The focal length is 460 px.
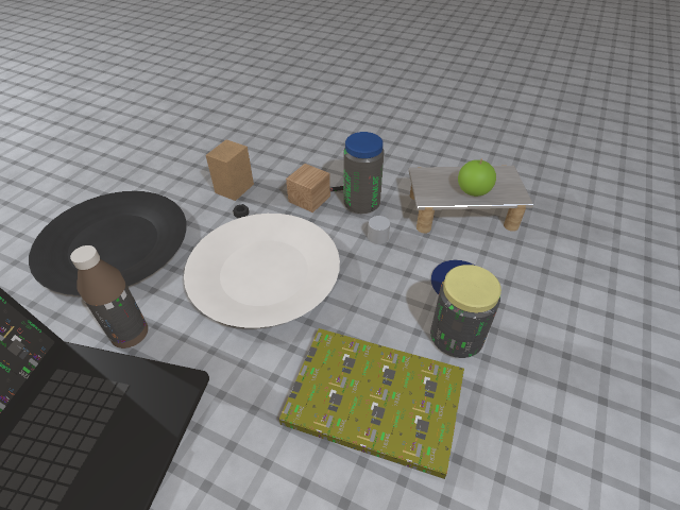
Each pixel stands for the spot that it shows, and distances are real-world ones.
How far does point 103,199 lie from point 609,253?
36.99 inches

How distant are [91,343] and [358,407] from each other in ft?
1.339

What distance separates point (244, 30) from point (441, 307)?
1.299 meters

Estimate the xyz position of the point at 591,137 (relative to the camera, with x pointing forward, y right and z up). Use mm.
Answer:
(1066, 579, 271)

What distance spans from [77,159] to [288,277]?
0.604 metres

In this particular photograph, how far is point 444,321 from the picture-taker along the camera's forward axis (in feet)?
2.050

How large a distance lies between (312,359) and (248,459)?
15.1cm

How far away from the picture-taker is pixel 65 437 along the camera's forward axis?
577mm

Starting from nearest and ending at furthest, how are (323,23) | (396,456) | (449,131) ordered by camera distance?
1. (396,456)
2. (449,131)
3. (323,23)

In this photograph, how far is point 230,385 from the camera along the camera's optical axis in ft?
2.097

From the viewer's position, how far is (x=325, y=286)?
73.7 centimetres

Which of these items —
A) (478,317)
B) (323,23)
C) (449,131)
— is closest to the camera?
(478,317)

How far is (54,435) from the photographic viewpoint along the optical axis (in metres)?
0.580

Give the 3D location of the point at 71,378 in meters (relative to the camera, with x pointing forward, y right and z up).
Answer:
(0.633, -0.367, -0.169)

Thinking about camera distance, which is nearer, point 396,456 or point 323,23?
point 396,456

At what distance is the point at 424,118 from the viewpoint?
1130 millimetres

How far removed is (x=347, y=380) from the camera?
62.4 cm

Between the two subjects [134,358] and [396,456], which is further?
[134,358]

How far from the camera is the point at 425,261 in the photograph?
31.43 inches

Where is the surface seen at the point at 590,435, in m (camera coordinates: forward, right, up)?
(0.588, 0.318, -0.229)

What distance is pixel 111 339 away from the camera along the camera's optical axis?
66.9 cm

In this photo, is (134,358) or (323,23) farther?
(323,23)

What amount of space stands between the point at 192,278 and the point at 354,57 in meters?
0.926
